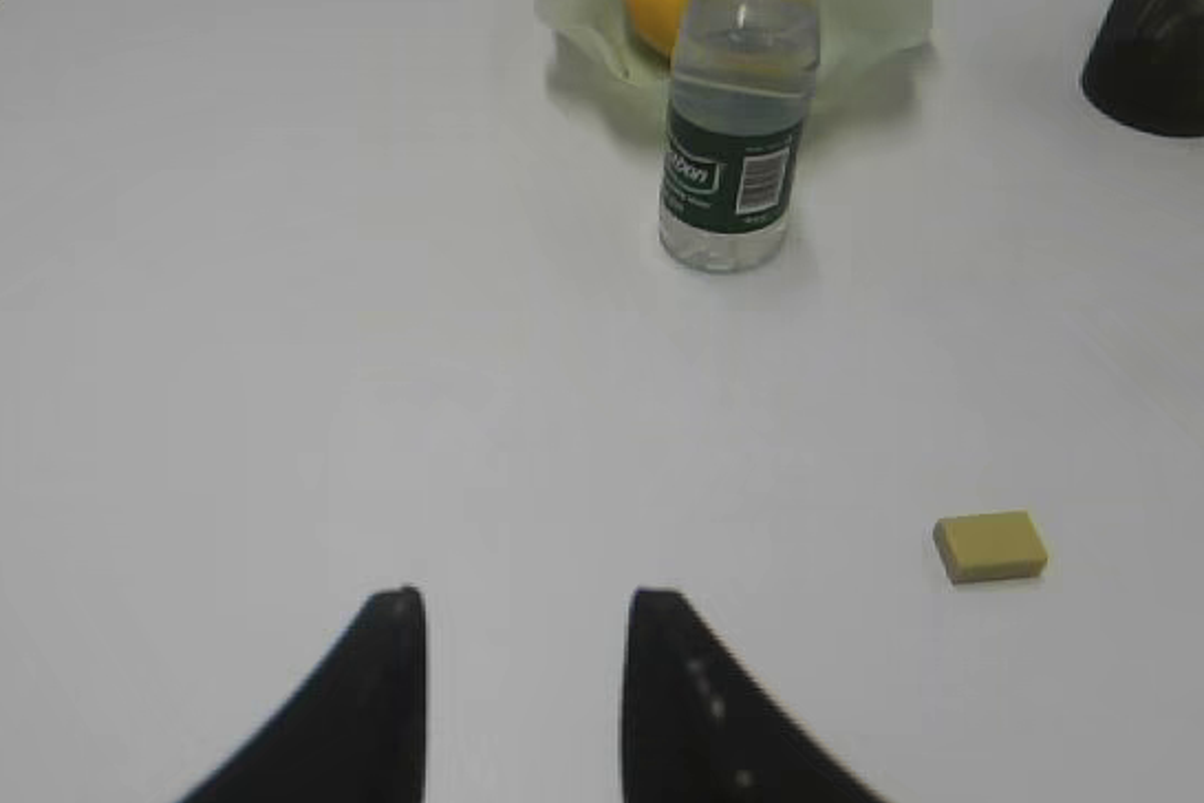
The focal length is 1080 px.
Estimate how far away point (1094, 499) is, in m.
0.407
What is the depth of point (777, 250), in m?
0.502
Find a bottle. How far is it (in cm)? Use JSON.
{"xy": [750, 40], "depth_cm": 41.6}
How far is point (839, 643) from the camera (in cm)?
37.3
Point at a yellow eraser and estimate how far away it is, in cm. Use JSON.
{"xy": [991, 548], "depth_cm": 38.2}
